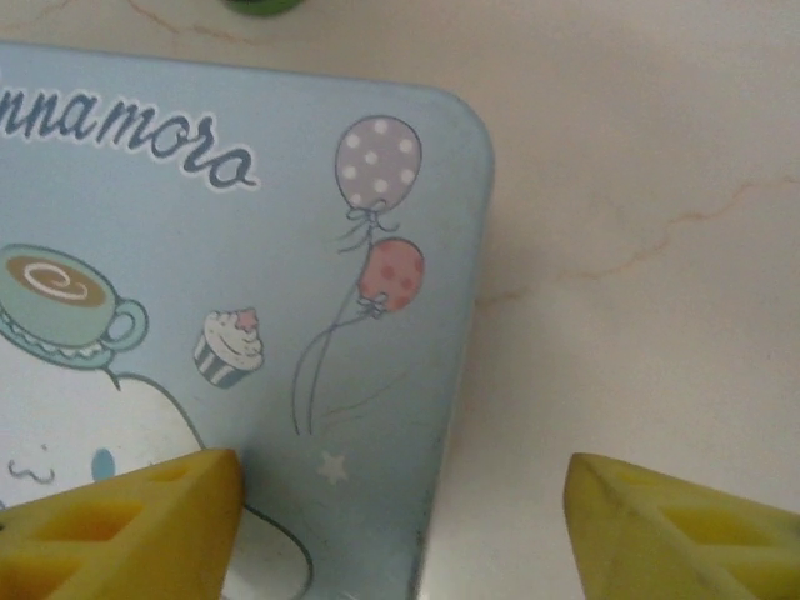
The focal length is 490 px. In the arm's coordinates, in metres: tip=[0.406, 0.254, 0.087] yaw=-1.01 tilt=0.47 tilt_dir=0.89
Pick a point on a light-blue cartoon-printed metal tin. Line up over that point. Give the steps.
Light-blue cartoon-printed metal tin: at (240, 249)
Spot straight below the gripper: (404, 476)
Gap right in the picture ≈ -0.029 m
Gap up in the picture ≈ 0.043 m
Picture right, in the arm's axes = (cos(yaw), sin(yaw)) = (cos(-1.01), sin(-1.01)) = (0.532, -0.847)
Picture up, in the arm's axes = (-sin(yaw), cos(yaw)) = (0.847, 0.532)
Move = gap right × picture right + gap up × picture up = -0.029 × (0.532, -0.847) + 0.043 × (0.847, 0.532) = (0.021, 0.047) m
New position = tip + move = (0.406, 0.254) + (0.021, 0.047) = (0.427, 0.301) m
Length of the move = √(0.021² + 0.047²) = 0.051 m
Already lined up (within 0.02 m)? 0.051 ≥ 0.02, so no
